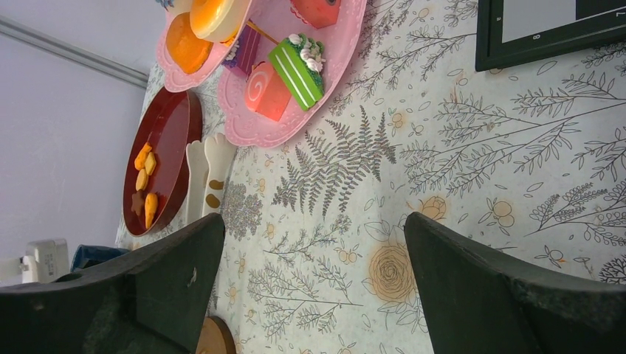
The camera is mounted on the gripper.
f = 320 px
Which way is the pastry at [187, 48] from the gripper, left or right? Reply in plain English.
Should be left.

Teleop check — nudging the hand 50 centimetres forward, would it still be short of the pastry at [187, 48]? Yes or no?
no

